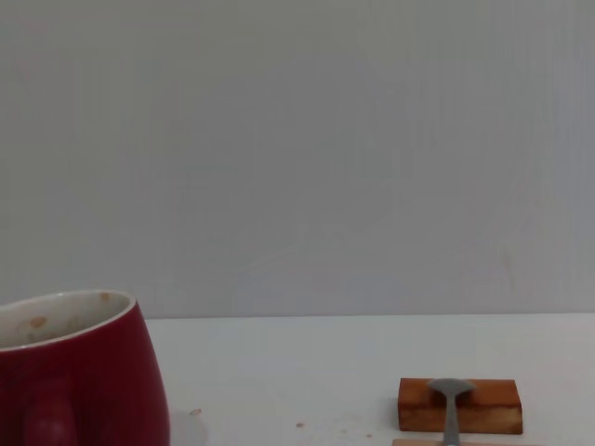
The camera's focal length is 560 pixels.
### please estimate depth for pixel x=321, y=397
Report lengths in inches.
13.3 in

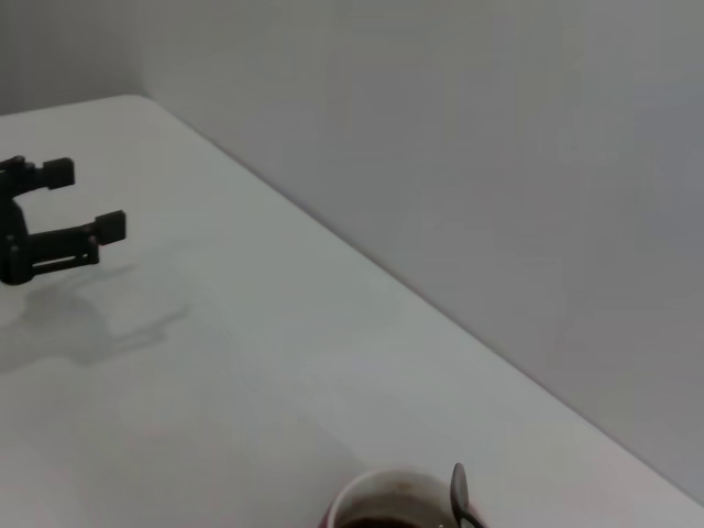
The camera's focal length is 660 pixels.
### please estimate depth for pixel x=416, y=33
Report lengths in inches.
18.6 in

